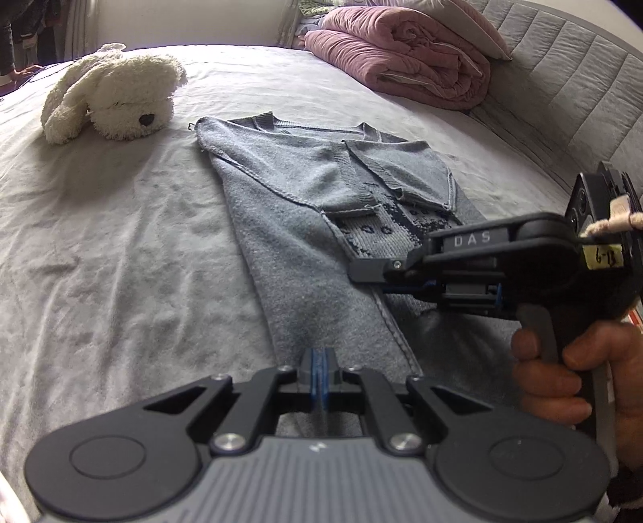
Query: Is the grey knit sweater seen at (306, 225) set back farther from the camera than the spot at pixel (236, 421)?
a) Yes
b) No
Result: a) Yes
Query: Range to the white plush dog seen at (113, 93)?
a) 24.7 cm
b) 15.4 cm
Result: a) 24.7 cm
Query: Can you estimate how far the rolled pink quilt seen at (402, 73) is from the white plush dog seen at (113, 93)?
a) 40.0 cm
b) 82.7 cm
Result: b) 82.7 cm
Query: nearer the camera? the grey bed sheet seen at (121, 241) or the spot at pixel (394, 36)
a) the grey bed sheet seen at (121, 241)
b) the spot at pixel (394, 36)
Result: a) the grey bed sheet seen at (121, 241)
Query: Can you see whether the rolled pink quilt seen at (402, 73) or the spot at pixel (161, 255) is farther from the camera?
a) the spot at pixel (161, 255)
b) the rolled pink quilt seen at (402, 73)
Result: b) the rolled pink quilt seen at (402, 73)
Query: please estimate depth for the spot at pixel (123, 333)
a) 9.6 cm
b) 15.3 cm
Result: b) 15.3 cm
